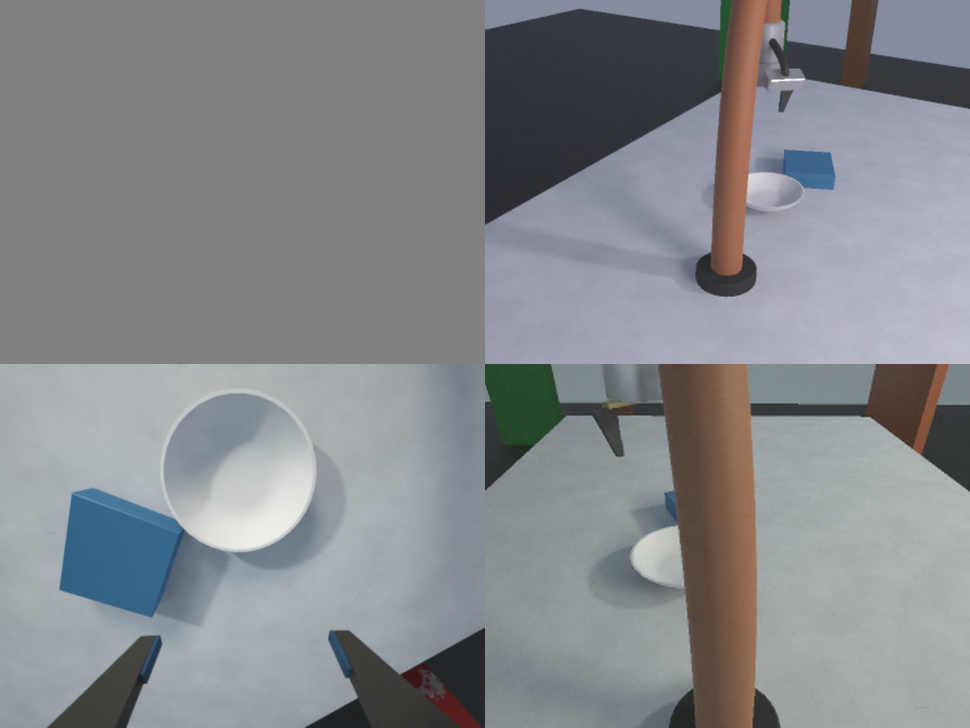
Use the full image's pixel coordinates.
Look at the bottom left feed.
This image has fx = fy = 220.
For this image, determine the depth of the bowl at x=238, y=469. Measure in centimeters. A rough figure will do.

21 cm

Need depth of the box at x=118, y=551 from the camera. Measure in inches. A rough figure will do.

8 in

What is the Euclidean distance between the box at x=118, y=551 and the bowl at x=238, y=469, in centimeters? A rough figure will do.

14 cm

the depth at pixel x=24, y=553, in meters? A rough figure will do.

0.24 m

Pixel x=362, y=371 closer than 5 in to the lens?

no

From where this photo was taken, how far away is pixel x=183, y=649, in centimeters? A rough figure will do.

30 cm

